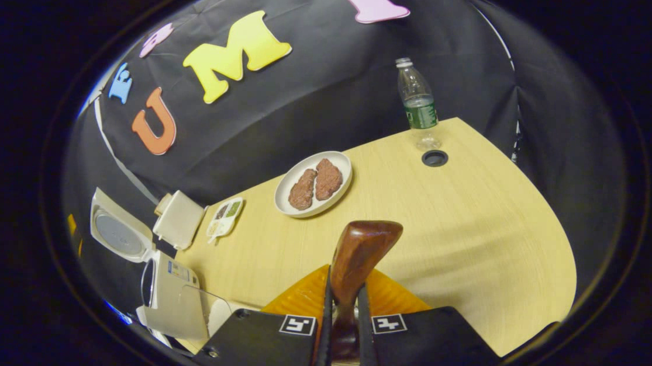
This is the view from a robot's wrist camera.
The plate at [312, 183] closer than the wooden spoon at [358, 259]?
nope
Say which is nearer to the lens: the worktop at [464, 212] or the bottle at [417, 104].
worktop
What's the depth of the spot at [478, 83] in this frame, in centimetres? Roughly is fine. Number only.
38
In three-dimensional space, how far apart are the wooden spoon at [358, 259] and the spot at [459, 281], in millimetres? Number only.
183
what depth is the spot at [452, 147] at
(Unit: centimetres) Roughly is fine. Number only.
32
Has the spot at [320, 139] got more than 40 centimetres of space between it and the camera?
yep
